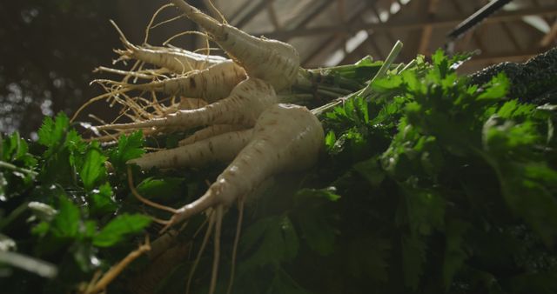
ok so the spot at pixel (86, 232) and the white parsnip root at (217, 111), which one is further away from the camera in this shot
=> The white parsnip root at (217, 111).
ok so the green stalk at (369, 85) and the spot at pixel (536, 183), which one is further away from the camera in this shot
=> The green stalk at (369, 85).
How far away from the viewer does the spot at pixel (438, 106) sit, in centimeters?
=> Approx. 51.1 cm.
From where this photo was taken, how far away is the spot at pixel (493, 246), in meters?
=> Approx. 0.505 m.
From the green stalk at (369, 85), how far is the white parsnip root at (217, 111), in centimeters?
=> Approx. 15.1 cm.
